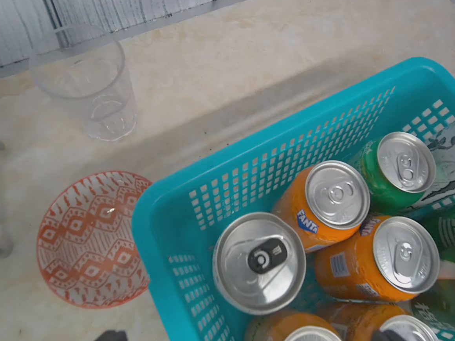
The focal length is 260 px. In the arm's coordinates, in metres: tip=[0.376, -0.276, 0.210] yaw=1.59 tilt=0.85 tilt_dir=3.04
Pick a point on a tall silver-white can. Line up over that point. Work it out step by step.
Tall silver-white can: at (259, 263)
Going straight down, the gripper lands at: (216, 311)
Offset right in the picture ~ 0.019 m
Offset up in the picture ~ 0.030 m
Picture right, in the arm's axes = (cos(yaw), sin(yaw)) = (cos(1.59), sin(1.59)) = (-0.019, 1.000)
Picture up, in the arm's axes = (-sin(yaw), cos(yaw)) = (-1.000, -0.019)
Move = offset right * picture right + offset up * picture up = 0.019 * (-0.019, 1.000) + 0.030 * (-1.000, -0.019) = (-0.030, 0.018) m
Target = tip + move = (0.376, -0.276) + (-0.030, 0.018) = (0.346, -0.258) m
Length of the move = sqrt((-0.030)**2 + 0.018**2) = 0.035 m
Lined up to begin with (within 0.02 m)? 0.035 >= 0.02, so no
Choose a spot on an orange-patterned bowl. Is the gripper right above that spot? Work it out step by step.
Orange-patterned bowl: at (90, 240)
Going straight down, the gripper lands at: (216, 311)
Offset right in the picture ~ -0.130 m
Offset up in the picture ~ 0.062 m
Picture right, in the arm's axes = (cos(yaw), sin(yaw)) = (cos(1.59), sin(1.59)) = (-0.019, 1.000)
Picture up, in the arm's axes = (-sin(yaw), cos(yaw)) = (-1.000, -0.019)
Move = offset right * picture right + offset up * picture up = -0.130 * (-0.019, 1.000) + 0.062 * (-1.000, -0.019) = (-0.060, -0.131) m
Target = tip + move = (0.376, -0.276) + (-0.060, -0.131) = (0.316, -0.407) m
Length of the move = sqrt((-0.060)**2 + (-0.131)**2) = 0.144 m
Lined up (within 0.02 m)? 0.144 >= 0.02, so no
